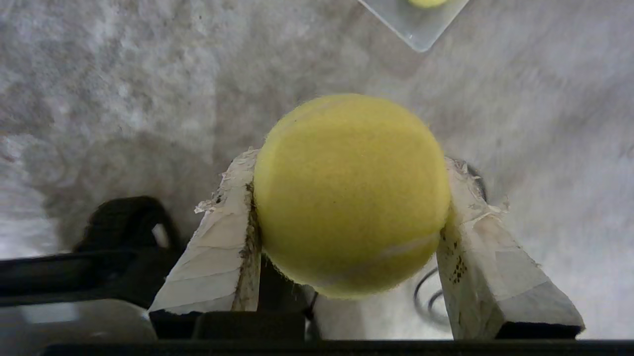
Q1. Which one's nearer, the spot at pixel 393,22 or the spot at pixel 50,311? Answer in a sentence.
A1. Of the two, the spot at pixel 393,22 and the spot at pixel 50,311, the one nearest the camera is the spot at pixel 50,311.

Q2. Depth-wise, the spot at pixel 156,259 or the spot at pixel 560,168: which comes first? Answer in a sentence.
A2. In the depth comparison of the spot at pixel 156,259 and the spot at pixel 560,168, the closer one is the spot at pixel 156,259.

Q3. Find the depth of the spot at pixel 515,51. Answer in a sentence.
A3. The spot at pixel 515,51 appears at a camera distance of 42.4 cm.

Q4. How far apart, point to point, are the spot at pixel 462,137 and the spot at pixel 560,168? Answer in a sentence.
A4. Measured in 3D, the distance from the spot at pixel 462,137 to the spot at pixel 560,168 is 17.7 cm.

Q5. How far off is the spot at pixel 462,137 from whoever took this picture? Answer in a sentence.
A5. From where the picture was taken, the spot at pixel 462,137 is about 47.6 cm away.

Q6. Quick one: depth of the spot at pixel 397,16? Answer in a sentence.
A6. The distance from the camera to the spot at pixel 397,16 is 40.8 cm.

